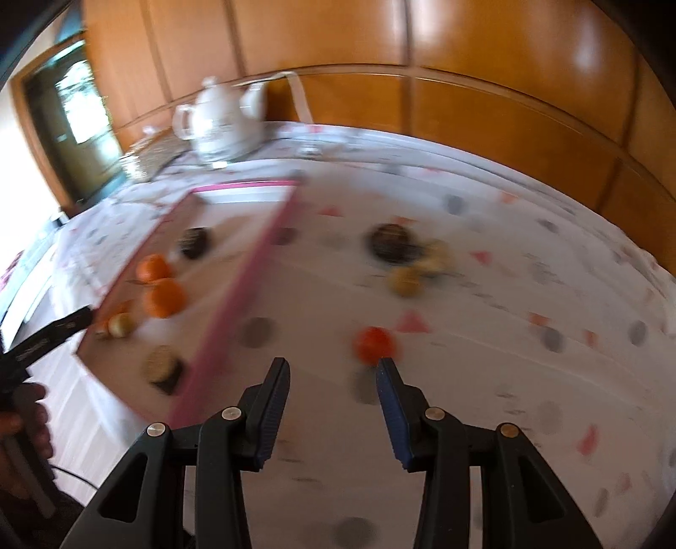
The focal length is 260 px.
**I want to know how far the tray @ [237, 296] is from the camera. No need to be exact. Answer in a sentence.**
It's about 22 centimetres away.

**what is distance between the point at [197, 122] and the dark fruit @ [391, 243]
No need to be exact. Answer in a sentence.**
It's about 46 centimetres.

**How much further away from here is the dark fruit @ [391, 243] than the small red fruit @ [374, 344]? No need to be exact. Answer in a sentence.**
It's 6 centimetres deeper.

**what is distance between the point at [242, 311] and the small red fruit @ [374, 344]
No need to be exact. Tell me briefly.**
Estimated: 13 centimetres.

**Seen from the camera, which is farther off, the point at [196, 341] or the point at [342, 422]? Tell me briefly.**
Looks like the point at [196, 341].

